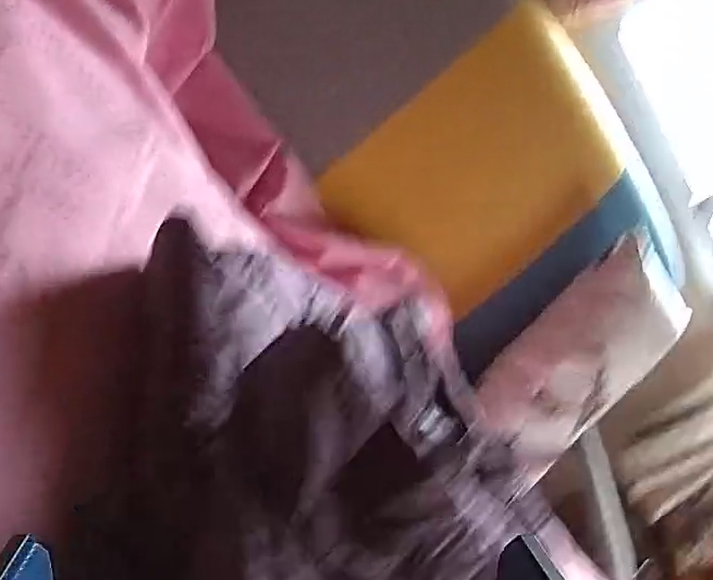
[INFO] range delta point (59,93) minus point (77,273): 6 centimetres.
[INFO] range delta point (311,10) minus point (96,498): 70 centimetres.
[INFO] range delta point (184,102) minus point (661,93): -55 centimetres.
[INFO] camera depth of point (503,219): 114 centimetres.
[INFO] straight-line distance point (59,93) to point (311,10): 66 centimetres.
